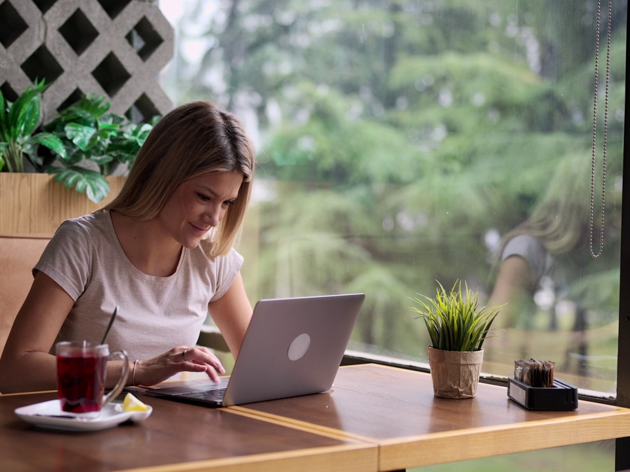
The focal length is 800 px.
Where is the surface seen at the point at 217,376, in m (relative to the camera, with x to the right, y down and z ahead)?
(-0.19, 0.28, 1.56)

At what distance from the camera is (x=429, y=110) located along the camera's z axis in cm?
260

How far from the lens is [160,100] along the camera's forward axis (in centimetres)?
285

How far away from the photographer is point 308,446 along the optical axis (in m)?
1.11

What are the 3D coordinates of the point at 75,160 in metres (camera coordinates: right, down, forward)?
(-0.76, -0.24, 2.50)

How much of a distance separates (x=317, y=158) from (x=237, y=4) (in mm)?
849

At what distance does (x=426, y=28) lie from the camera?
8.35ft

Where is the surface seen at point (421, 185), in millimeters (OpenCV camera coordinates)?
(342, -161, 2590)

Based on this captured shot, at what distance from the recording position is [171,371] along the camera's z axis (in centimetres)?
147

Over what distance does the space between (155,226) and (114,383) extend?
1.50 feet

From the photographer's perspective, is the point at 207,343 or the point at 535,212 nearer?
the point at 535,212

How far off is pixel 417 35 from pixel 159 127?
1.08 m

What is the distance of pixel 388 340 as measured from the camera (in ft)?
8.60

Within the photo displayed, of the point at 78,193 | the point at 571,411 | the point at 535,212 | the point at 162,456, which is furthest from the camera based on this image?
the point at 78,193

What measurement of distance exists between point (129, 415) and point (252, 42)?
2.72 meters

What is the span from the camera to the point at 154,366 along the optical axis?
149 centimetres

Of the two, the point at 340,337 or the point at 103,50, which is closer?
the point at 340,337

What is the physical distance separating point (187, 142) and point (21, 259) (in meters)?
0.77

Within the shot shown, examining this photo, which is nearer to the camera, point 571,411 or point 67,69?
point 571,411

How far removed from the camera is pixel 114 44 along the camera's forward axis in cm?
272

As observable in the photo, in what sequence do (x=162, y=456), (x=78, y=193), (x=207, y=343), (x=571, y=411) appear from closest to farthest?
(x=162, y=456), (x=571, y=411), (x=78, y=193), (x=207, y=343)

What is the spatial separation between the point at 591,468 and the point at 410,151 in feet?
3.84

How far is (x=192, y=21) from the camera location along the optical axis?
3546mm
